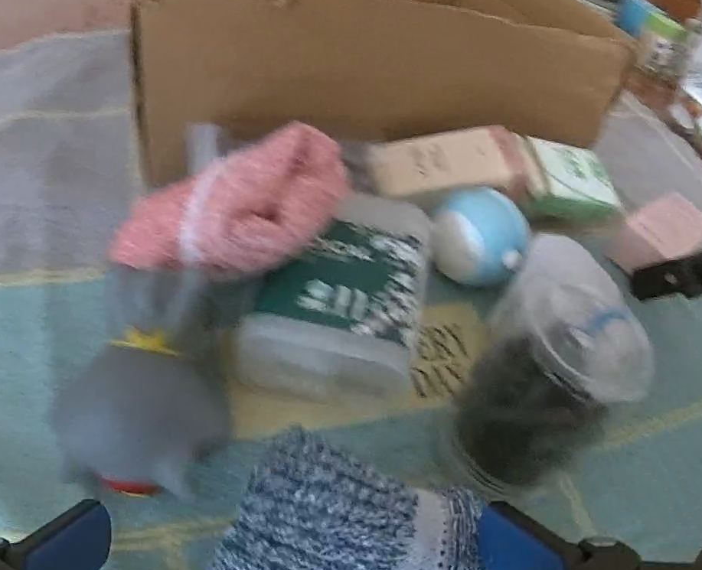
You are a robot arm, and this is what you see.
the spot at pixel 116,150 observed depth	0.31 m.
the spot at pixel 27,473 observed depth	0.17 m.
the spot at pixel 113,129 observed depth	0.32 m.
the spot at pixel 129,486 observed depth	0.16 m.
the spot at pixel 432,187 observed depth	0.28 m.
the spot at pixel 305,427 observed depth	0.20 m.
